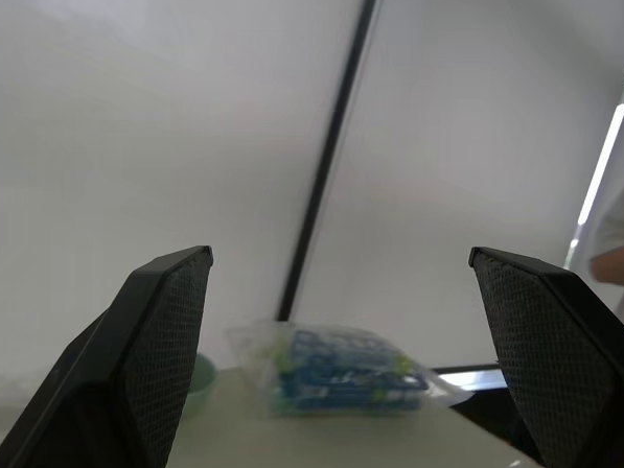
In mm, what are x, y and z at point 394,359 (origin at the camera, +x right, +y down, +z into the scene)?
(141, 216, 711)

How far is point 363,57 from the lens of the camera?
0.90 metres

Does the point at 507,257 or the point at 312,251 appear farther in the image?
the point at 312,251

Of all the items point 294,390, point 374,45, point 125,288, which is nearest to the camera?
point 125,288

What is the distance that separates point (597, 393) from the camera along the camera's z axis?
63 millimetres

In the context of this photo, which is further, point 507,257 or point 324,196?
point 324,196

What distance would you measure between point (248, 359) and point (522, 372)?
0.62 m

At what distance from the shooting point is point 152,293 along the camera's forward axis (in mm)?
71

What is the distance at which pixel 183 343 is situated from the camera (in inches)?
3.27

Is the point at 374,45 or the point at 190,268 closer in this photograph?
the point at 190,268

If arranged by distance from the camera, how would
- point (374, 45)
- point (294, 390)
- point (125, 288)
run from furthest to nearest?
point (374, 45) > point (294, 390) > point (125, 288)

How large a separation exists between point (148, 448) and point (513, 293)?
7.4 cm

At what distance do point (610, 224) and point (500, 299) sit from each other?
3.160 ft

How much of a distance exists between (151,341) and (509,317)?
71mm

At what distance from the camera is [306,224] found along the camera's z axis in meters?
0.95

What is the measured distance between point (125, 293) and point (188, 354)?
2.3 cm

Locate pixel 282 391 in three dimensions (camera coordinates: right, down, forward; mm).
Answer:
(-42, 225, 591)

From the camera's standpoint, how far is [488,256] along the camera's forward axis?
9.8 cm

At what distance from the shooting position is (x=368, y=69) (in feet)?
3.00

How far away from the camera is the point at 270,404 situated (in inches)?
22.99

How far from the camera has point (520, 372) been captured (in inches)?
3.26

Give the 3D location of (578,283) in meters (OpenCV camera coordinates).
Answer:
(0.048, 0.009, 0.075)

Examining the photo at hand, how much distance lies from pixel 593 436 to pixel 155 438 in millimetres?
69
